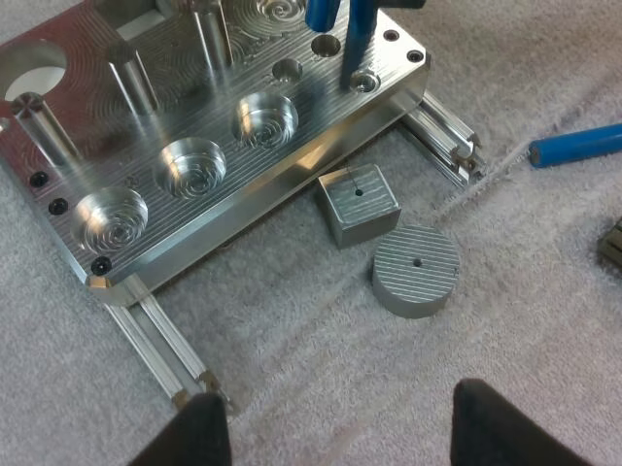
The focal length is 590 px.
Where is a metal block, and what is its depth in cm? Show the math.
Location: (357, 204)
Edges: (344, 168), (373, 238)
Apparent size = √((373 - 344)² + (238 - 168)²) = 76 px
Actual size ≈ 4.8 cm
Distance from the camera = focal length × actual size / apparent size = 590 × 4.8 / 76 = 37.3 cm
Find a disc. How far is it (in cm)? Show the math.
Location: (415, 270)
Edges: (415, 225), (415, 317)
Apparent size = 317 - 225 = 92 px
Actual size ≈ 5.5 cm
Distance from the camera = focal length × actual size / apparent size = 590 × 5.5 / 92 = 35.3 cm
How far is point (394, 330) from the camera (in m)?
0.354
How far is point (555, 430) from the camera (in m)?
0.329
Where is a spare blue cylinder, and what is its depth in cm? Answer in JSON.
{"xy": [572, 146], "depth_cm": 39.4}
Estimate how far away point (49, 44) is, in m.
0.378
